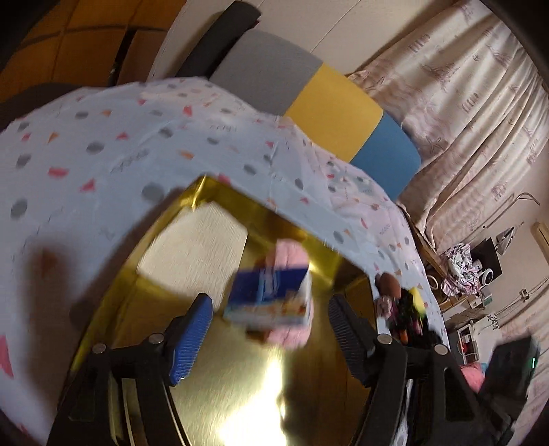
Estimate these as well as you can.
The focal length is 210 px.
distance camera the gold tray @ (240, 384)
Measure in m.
0.161 m
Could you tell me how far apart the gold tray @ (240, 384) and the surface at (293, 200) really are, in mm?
340 mm
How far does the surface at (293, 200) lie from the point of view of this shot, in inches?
16.3 in
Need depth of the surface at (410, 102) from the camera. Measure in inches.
29.6 in
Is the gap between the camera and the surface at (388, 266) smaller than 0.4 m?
nope
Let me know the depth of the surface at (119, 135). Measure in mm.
252 mm
